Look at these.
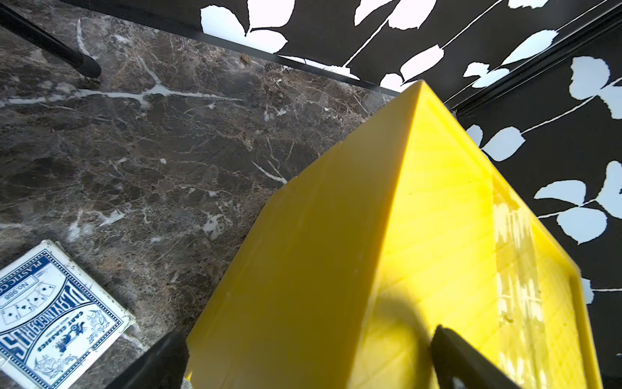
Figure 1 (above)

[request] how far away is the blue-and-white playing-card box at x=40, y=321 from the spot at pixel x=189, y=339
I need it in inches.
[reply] ~4.2 inches
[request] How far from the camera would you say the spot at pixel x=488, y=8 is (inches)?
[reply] ~18.1 inches
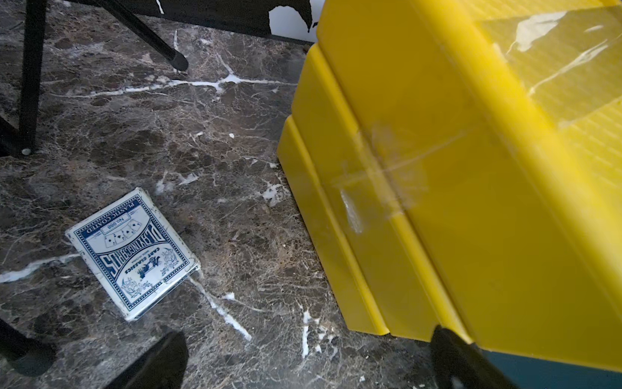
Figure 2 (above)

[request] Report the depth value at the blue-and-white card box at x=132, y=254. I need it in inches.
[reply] ~8.4 inches
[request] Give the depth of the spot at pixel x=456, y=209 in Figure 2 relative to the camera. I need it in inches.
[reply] ~4.6 inches
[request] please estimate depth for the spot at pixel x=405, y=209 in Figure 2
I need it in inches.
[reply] ~5.7 inches
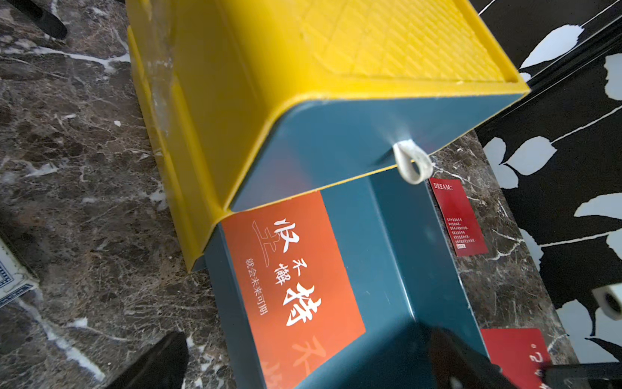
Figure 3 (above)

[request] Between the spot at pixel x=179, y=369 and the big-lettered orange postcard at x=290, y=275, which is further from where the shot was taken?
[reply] the big-lettered orange postcard at x=290, y=275
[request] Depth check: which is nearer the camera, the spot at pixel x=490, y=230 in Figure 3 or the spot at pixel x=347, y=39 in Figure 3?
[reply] the spot at pixel x=347, y=39 in Figure 3
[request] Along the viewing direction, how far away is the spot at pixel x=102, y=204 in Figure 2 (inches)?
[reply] ~9.4 inches
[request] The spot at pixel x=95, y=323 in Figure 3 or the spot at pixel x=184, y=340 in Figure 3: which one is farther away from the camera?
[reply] the spot at pixel x=95, y=323 in Figure 3
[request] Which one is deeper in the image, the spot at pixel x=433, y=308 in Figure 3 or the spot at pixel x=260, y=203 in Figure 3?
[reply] the spot at pixel x=433, y=308 in Figure 3
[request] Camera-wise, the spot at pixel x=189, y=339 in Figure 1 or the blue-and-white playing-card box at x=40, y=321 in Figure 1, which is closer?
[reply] the blue-and-white playing-card box at x=40, y=321 in Figure 1
